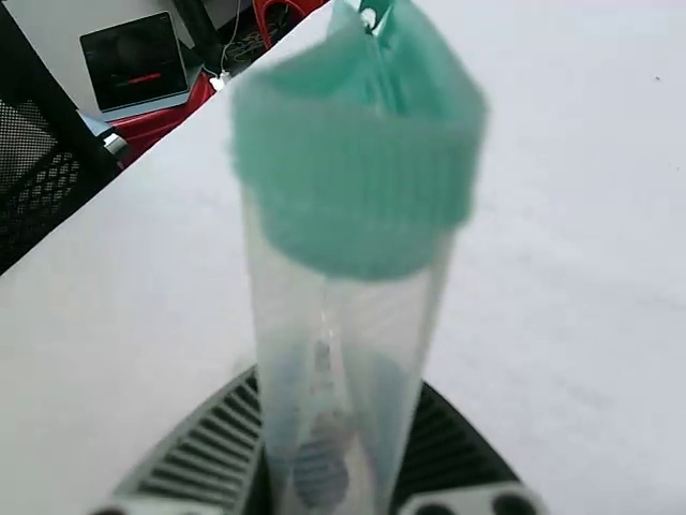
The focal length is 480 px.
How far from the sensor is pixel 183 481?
0.272ft

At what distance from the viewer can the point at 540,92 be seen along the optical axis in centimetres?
35.0

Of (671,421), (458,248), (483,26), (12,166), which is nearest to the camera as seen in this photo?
(671,421)

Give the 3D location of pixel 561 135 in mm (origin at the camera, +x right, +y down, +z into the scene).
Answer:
(143, -80, 319)

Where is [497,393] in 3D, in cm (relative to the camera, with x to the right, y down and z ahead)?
(7.2, 6.3, 22.7)

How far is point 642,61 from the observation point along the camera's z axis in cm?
34.3

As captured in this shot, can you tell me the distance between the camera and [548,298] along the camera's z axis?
0.25 m

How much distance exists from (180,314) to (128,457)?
0.08 metres

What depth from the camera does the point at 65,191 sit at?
69.8 cm

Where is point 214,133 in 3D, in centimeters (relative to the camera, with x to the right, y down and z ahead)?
(-10.9, -10.5, 41.0)

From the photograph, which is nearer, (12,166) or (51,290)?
(51,290)

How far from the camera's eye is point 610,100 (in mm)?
328

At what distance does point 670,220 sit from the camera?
263 millimetres

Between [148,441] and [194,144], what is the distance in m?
0.25

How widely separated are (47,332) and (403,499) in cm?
29.7

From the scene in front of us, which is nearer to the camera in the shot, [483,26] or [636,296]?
[636,296]

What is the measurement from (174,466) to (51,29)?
74.50 inches

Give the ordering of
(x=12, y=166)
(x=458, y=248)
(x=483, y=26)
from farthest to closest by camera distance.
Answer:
(x=12, y=166) > (x=483, y=26) > (x=458, y=248)

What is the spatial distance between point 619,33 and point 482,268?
0.789 ft

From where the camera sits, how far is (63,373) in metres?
0.28

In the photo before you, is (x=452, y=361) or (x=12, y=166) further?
(x=12, y=166)

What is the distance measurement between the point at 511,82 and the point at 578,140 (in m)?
0.08

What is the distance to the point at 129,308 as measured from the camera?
303 mm
